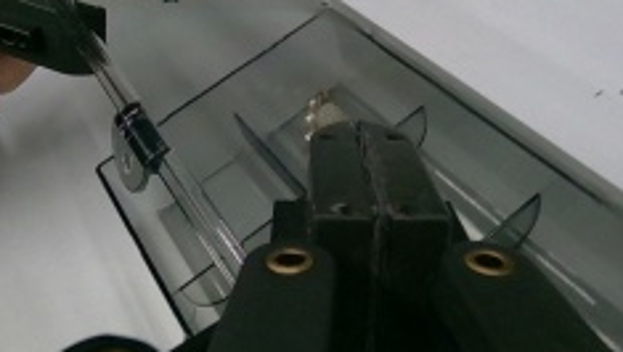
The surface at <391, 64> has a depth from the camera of 0.234m.
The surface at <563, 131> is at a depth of 0.243m.
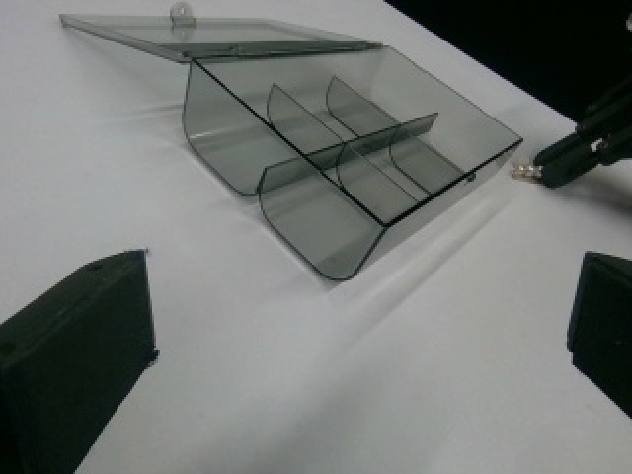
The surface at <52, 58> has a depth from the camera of 0.239m.
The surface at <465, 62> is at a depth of 0.541m.
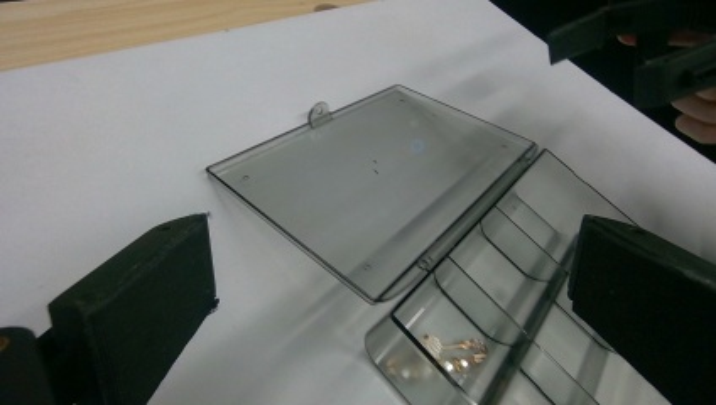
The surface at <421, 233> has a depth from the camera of 0.233m.
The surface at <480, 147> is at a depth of 0.308m.
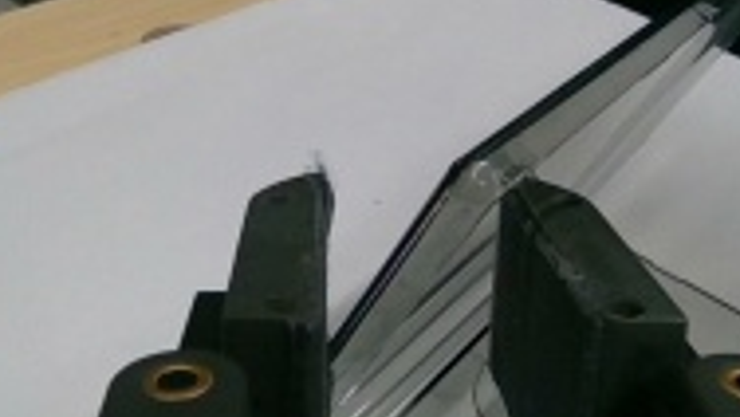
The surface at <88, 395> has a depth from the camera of 0.252m.
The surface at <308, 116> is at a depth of 0.394m.
